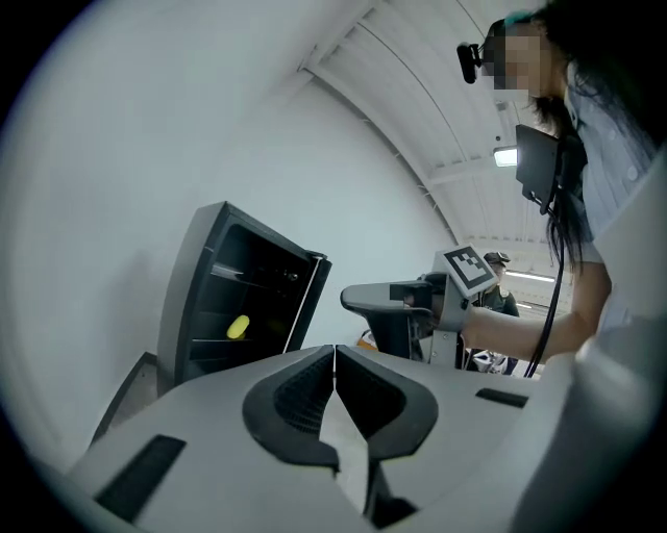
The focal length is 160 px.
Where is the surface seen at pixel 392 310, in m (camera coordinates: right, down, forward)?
(0.065, 0.050, 0.167)

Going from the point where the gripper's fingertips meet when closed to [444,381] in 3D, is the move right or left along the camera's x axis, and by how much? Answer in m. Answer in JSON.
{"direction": "right", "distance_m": 0.041}

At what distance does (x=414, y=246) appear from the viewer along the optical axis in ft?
6.581

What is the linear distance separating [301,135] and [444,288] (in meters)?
1.517

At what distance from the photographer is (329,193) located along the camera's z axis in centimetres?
128.1

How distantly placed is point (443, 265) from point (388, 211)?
170.4 centimetres

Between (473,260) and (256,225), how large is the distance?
0.439m

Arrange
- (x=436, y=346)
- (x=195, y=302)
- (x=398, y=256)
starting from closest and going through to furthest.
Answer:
(x=436, y=346) < (x=195, y=302) < (x=398, y=256)

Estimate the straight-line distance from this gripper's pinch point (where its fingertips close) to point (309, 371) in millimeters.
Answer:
40

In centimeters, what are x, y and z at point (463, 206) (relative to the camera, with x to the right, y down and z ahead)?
(218.1, -100.8, 213.6)

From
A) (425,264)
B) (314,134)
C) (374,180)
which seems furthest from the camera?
(425,264)

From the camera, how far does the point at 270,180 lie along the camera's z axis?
1.018 meters

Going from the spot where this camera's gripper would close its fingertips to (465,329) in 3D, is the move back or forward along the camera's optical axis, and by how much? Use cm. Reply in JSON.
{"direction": "forward", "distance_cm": 3.8}

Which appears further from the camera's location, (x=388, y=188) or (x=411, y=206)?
(x=411, y=206)

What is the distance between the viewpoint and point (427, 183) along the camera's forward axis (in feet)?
6.219

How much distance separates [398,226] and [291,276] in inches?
63.67

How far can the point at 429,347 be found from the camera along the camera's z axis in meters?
0.143

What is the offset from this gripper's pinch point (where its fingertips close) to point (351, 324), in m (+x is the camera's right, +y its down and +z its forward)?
(0.170, 0.546, 1.439)

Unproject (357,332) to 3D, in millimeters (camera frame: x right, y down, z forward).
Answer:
(255, 722, 1613)

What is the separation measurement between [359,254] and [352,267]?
14.0 centimetres

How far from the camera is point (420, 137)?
1.456 m

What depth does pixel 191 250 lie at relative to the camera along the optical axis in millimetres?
324

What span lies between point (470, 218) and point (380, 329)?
3.322 metres

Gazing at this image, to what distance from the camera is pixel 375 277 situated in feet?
5.450

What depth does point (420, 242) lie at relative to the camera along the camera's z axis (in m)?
2.090

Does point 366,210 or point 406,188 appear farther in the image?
point 406,188
